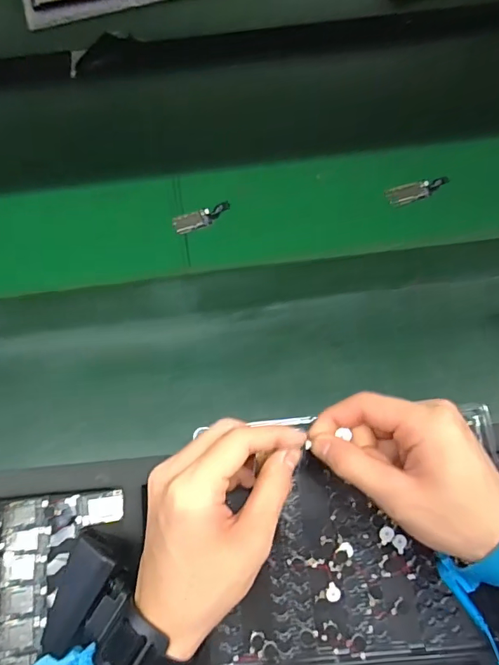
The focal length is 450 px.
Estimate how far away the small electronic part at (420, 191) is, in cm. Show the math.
Endpoints: (385, 197), (448, 181)
Physical size ≈ 6.7 cm
Size in pixels = √((448 − 385)² + (197 − 181)²) = 65 px
Depth = focal length × physical size / size in pixels = 450 × 6.7 / 65 = 46.4 cm
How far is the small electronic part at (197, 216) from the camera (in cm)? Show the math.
Endpoints: (172, 227), (230, 208)
Physical size ≈ 6.3 cm
Size in pixels = √((230 − 172)² + (227 − 208)²) = 61 px
Depth = focal length × physical size / size in pixels = 450 × 6.3 / 61 = 46.5 cm
